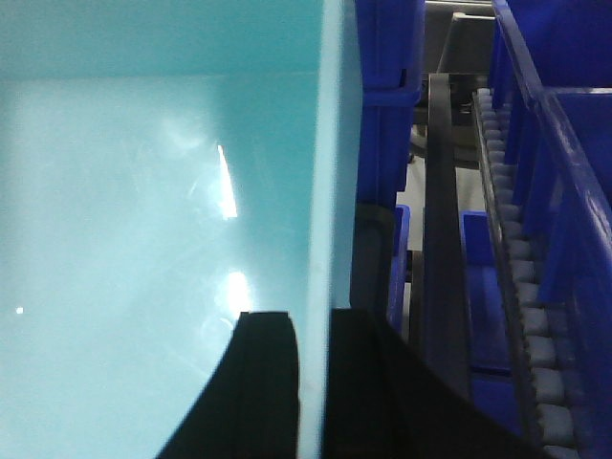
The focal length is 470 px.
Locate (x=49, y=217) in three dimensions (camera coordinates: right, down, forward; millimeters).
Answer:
(-120, 2, 223)

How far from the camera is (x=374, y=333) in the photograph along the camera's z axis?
0.101 metres

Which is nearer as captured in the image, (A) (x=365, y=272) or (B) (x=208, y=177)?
(B) (x=208, y=177)

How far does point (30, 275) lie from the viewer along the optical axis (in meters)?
0.221

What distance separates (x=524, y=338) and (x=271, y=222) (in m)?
0.368

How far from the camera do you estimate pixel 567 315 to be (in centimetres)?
44.5

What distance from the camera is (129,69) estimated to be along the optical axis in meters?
0.240

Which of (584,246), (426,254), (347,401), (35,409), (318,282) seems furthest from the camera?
(426,254)

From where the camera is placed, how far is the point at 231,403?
0.266 feet

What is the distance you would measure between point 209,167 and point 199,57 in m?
0.056

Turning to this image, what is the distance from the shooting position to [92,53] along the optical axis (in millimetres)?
236

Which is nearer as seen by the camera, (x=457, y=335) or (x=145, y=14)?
(x=145, y=14)

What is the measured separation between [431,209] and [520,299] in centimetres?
16.0

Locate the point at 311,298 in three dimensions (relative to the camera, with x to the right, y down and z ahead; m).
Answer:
(0.001, 0.019, 0.106)

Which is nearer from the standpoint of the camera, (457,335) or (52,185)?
(52,185)

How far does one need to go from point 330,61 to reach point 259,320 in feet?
0.245

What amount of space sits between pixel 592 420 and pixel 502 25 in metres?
0.519

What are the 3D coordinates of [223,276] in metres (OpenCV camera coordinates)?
(-0.039, 0.030, 0.225)

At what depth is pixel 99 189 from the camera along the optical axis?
22.6cm

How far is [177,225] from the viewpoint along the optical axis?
0.231m

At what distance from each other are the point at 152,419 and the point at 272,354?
0.463 ft

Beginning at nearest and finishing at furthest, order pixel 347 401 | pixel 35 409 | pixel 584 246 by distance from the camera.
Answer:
pixel 347 401, pixel 35 409, pixel 584 246

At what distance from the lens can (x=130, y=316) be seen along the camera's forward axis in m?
0.220
